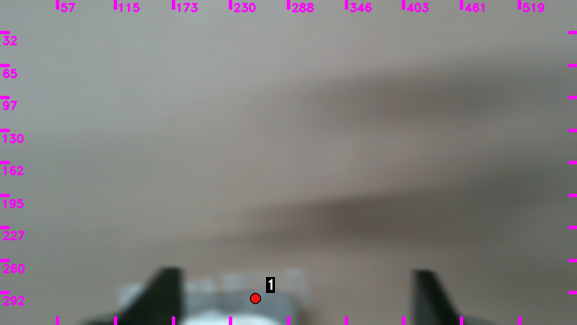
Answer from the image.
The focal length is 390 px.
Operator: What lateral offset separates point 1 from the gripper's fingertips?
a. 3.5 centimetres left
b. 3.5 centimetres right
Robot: a. 3.5 centimetres left
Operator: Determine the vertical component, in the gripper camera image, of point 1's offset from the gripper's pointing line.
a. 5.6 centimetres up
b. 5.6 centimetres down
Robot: b. 5.6 centimetres down
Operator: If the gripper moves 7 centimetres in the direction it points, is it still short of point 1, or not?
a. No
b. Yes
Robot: b. Yes
